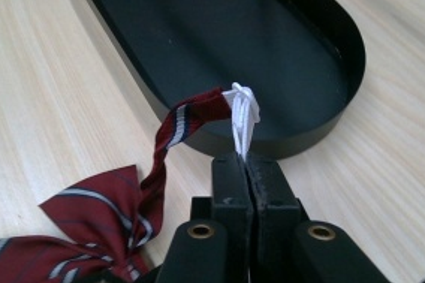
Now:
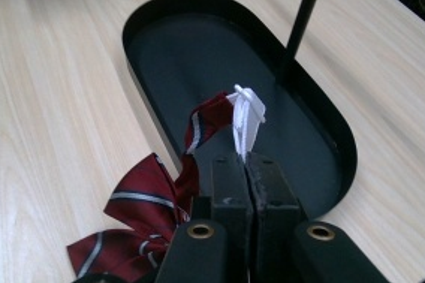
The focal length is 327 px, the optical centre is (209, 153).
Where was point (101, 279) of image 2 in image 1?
on the gripper
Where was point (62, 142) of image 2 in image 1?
[3, 77]
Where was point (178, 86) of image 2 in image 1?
[142, 2]
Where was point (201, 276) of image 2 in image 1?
on the gripper
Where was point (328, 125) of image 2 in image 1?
[327, 27]
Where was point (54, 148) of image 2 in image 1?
out of view
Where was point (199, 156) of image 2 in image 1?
[171, 77]
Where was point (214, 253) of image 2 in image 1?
on the gripper
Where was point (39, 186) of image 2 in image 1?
out of view
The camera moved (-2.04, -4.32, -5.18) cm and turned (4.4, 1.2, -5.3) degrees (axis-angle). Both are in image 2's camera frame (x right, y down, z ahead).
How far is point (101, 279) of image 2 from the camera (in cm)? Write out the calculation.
Same point in image 1: it moves with the camera, so can't triangulate
Depth ≈ 5.9 cm
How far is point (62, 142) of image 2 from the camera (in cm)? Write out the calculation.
Same point in image 1: (3, 77)
Lens distortion: small
With the camera's turn undone = (3, 77) rotated by (-4.4, -1.2, 5.3) degrees = (4, 83)
Shift in y = 83 - 142 = -59 px
Pixels from centre = 83 - 153 = -70 px
Depth = (focal length * move down - pixels from centre * move ahead) / shift = (327 * (-4.32) - (-70) * (-5.18)) / (-59) = (-1412.64 - 362.6) / (-59) = -1775.24 / (-59) = 30.1 cm
